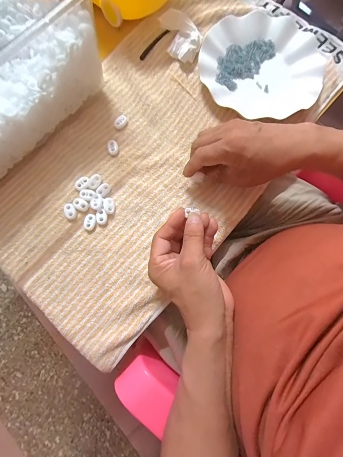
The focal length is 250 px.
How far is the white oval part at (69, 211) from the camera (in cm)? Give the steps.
Endpoints: (70, 203), (70, 220)
True size ≈ 2.4 cm
Size in pixels = 220 - 203 = 17 px
Distance = focal length · true size / size in pixels = 250 · 2.4 / 17 = 35.3 cm
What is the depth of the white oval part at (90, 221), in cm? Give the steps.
Endpoints: (89, 213), (89, 231)
True size ≈ 2.5 cm
Size in pixels = 231 - 213 = 18 px
Distance = focal length · true size / size in pixels = 250 · 2.5 / 18 = 34.7 cm
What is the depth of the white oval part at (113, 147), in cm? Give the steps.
Endpoints: (113, 140), (113, 156)
True size ≈ 2.4 cm
Size in pixels = 156 - 140 = 16 px
Distance = focal length · true size / size in pixels = 250 · 2.4 / 16 = 37.5 cm
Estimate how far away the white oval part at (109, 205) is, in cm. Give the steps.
Endpoints: (109, 197), (109, 214)
True size ≈ 2.4 cm
Size in pixels = 214 - 197 = 17 px
Distance = focal length · true size / size in pixels = 250 · 2.4 / 17 = 35.3 cm
